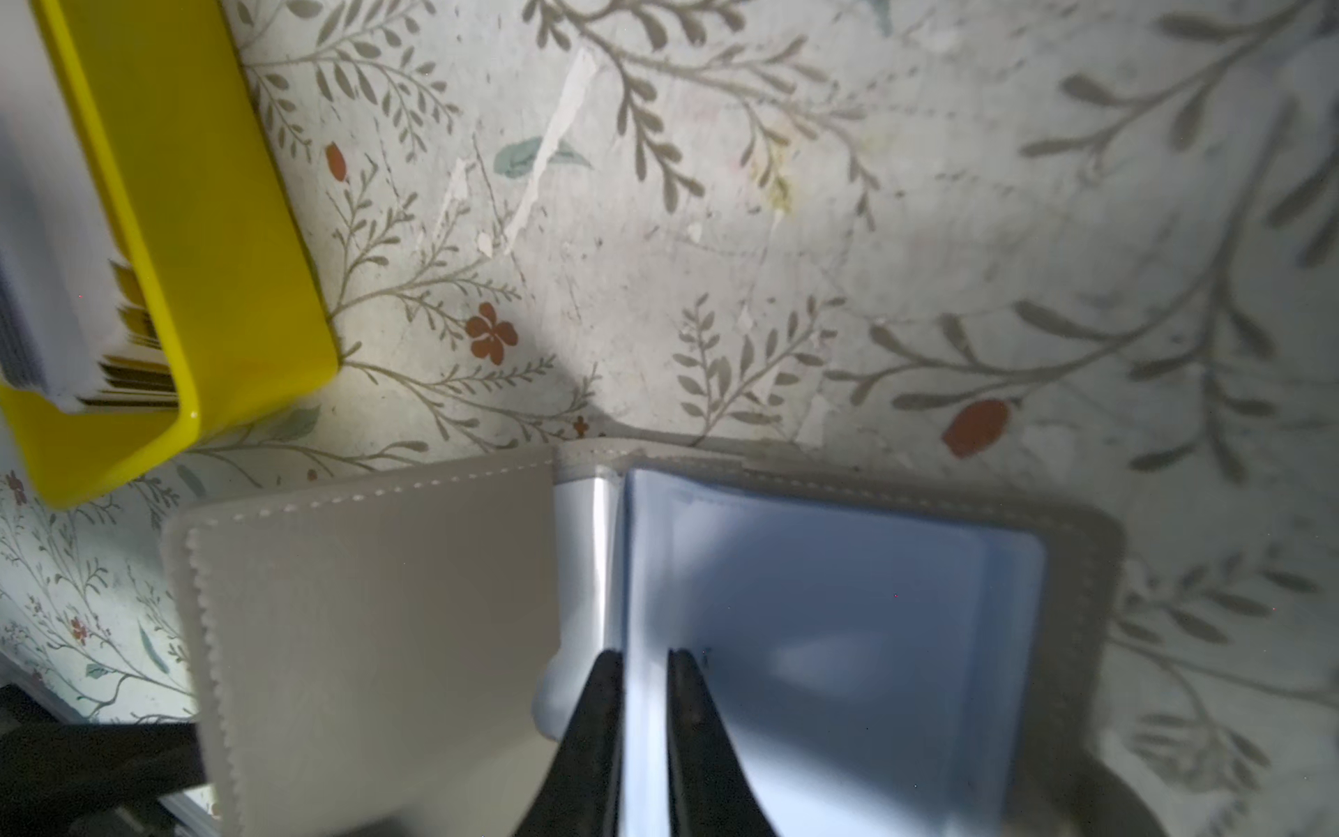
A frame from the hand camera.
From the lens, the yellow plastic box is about 10.6 centimetres away.
